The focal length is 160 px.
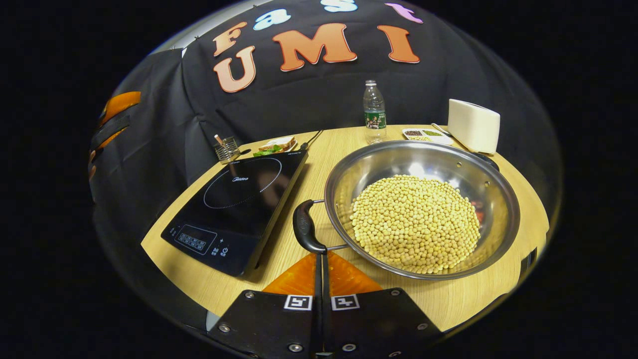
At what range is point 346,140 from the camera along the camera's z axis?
0.549m

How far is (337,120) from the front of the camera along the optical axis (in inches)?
28.22

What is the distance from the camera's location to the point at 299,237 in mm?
146

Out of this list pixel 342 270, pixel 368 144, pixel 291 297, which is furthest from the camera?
pixel 368 144

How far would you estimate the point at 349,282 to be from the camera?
90 mm

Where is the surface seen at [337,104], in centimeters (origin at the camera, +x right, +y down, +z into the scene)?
(8.1, -41.6, 65.9)

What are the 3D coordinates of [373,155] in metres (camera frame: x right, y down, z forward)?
(0.099, -0.059, 0.284)

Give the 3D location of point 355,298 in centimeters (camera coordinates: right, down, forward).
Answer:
(2.0, 7.4, 6.5)

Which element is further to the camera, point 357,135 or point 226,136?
point 226,136

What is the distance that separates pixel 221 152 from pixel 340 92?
0.592 meters

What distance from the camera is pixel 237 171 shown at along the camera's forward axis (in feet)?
1.176

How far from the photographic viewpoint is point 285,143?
503 mm

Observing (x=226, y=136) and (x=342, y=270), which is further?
(x=226, y=136)

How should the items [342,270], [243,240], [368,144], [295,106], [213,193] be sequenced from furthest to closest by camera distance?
1. [295,106]
2. [368,144]
3. [213,193]
4. [243,240]
5. [342,270]

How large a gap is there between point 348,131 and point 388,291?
0.654 m

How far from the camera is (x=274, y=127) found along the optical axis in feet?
2.510

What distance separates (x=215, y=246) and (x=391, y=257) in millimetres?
235

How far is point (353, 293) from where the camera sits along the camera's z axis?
0.077 m

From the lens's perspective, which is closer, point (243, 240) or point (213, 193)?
point (243, 240)

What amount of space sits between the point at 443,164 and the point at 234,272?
1.293ft

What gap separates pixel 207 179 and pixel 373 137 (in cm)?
60.6

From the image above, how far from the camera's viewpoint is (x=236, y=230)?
0.643 ft

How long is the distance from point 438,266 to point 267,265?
231 mm
